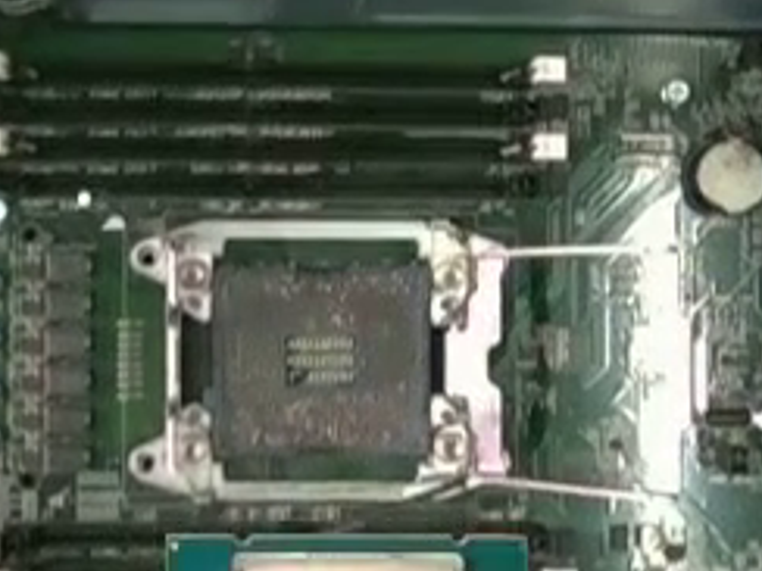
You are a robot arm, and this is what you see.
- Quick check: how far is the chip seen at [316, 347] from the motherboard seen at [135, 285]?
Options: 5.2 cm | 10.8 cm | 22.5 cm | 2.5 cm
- 5.2 cm
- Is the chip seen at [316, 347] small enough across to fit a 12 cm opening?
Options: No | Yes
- Yes
